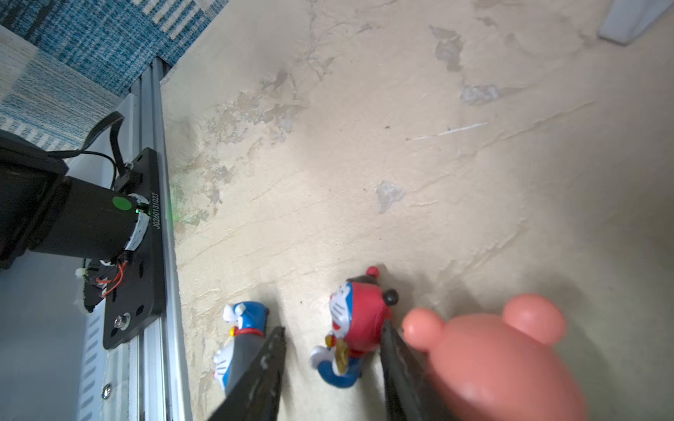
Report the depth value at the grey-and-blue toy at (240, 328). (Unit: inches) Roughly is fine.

5 inches

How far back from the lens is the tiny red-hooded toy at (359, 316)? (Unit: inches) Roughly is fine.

4 inches

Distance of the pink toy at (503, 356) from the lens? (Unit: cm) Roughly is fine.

7 centimeters

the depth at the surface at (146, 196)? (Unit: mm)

248 millimeters

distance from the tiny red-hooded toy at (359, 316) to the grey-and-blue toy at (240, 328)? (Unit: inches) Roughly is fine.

3 inches

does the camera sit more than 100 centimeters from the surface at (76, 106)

No

